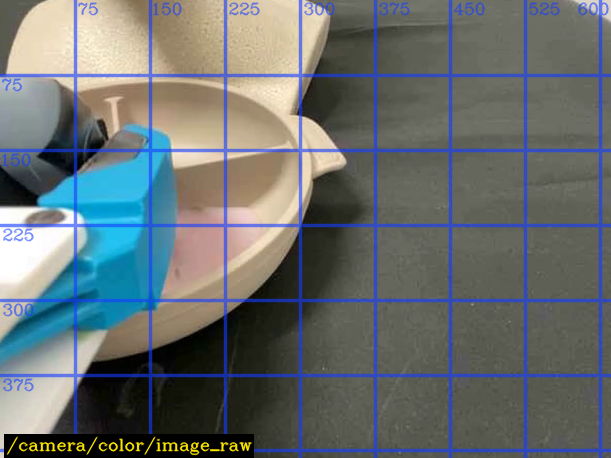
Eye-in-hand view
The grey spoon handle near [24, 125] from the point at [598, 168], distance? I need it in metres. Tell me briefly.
0.294 m or so.

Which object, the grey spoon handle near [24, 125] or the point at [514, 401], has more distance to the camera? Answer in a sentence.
It would be the point at [514, 401].

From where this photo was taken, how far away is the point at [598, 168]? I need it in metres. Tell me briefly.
Somewhere near 0.268 m.

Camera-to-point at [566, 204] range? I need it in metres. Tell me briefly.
Around 0.245 m.

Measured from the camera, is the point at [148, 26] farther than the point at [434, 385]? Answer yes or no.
Yes.

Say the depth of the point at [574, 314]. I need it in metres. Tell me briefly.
0.194 m or so.

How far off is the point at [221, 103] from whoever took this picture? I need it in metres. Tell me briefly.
0.254 m from the camera.

